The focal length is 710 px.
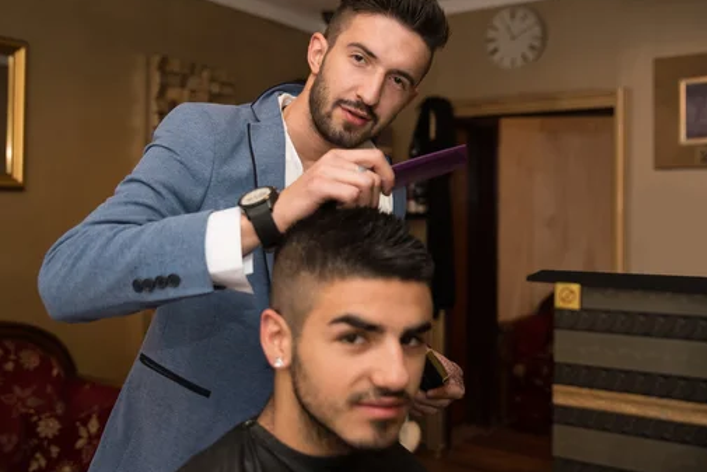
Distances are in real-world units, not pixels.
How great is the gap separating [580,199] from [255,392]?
5185 mm

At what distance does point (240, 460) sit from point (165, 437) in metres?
0.13

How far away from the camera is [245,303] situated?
1152 mm

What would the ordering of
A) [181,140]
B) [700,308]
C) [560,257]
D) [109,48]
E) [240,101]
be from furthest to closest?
[560,257], [240,101], [109,48], [700,308], [181,140]

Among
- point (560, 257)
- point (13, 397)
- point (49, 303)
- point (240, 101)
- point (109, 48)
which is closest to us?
point (49, 303)

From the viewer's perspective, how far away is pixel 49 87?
3472mm

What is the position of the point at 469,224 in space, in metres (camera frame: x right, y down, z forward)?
(0.88, -0.09, 5.47)

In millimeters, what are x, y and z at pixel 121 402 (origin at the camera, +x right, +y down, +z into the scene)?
(-409, 293, 1249)

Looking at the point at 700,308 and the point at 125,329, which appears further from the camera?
the point at 125,329

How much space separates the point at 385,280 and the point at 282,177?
0.96ft

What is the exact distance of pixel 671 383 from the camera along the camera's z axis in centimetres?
208

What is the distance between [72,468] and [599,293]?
2.26 metres

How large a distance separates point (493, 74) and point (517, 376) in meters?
2.27

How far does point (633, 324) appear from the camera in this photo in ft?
6.96

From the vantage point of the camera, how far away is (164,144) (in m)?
1.06

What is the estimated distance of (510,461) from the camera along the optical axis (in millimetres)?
4746

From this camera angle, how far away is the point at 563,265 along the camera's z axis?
19.3 feet

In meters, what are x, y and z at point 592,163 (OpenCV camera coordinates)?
(1.94, -0.59, 5.83)

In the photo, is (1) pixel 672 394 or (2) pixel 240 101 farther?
(2) pixel 240 101

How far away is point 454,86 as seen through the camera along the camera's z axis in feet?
16.0

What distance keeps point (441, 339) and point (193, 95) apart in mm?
2255

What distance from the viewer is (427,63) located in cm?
119

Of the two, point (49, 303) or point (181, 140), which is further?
point (181, 140)
